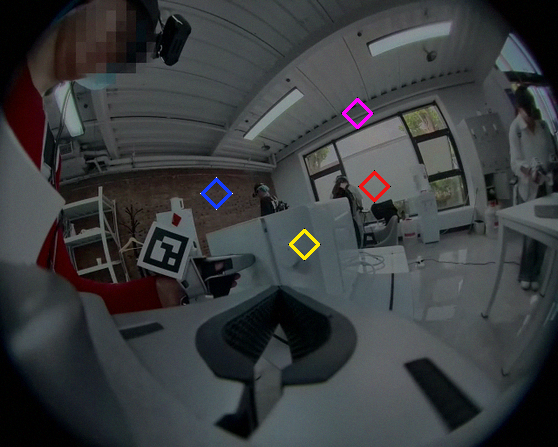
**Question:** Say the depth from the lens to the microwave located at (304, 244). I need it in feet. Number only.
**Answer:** 0.6

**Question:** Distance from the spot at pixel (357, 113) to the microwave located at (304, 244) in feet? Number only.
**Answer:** 10.5

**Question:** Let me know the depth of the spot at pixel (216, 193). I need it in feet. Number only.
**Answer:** 8.7

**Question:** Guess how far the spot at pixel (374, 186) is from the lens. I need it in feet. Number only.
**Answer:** 8.0

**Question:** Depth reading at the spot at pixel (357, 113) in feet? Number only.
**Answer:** 6.5

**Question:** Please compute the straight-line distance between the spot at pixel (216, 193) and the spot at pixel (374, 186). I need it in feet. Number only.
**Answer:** 11.1

